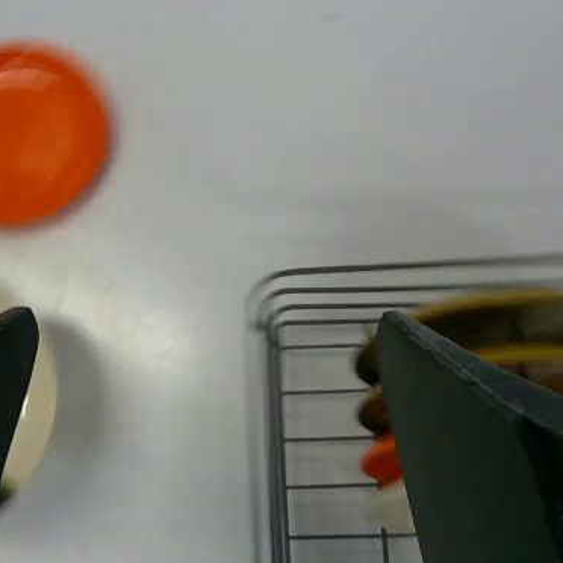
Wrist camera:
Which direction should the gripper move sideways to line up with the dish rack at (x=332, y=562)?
right

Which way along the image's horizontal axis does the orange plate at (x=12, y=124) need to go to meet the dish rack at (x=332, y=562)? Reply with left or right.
right

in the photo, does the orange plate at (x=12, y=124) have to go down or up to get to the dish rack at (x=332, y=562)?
down

